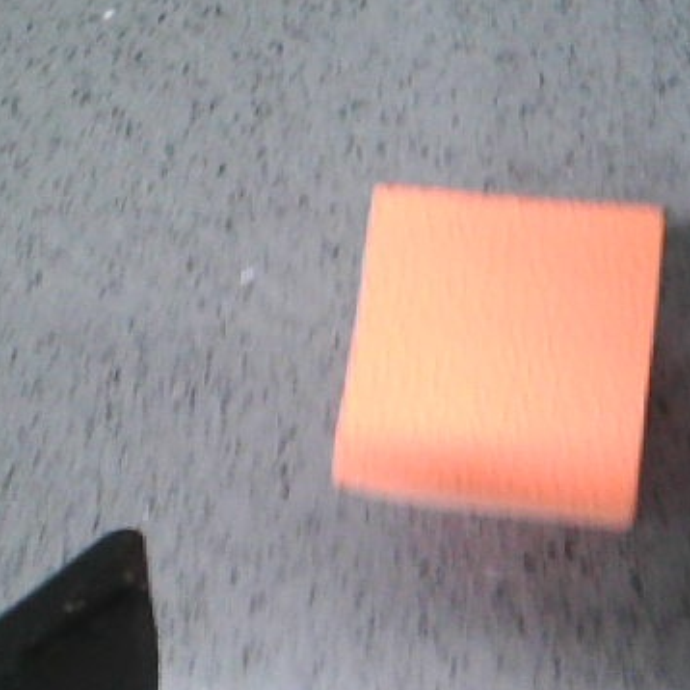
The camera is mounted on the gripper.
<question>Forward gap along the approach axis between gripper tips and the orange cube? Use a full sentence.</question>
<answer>Projected onto the approach axis, the distance from the fingertips to the orange cube comes to 3 inches.</answer>
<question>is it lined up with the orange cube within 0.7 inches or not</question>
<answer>yes</answer>
